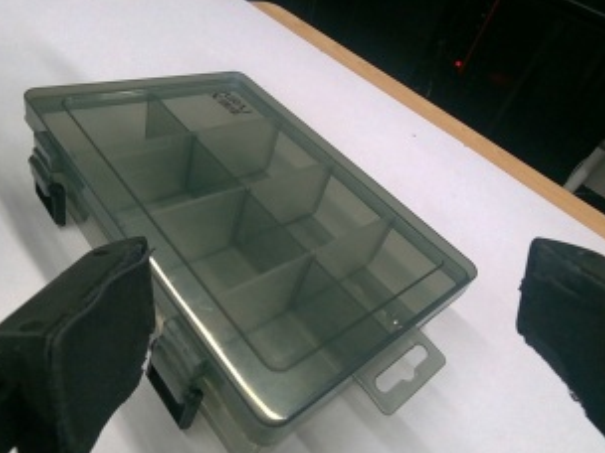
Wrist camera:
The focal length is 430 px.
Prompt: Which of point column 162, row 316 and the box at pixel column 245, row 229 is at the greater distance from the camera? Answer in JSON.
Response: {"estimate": "box at pixel column 245, row 229"}

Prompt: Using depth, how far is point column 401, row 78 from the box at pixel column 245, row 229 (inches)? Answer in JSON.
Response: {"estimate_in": 58.0}

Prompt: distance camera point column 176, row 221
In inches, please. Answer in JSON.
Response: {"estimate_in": 7.5}

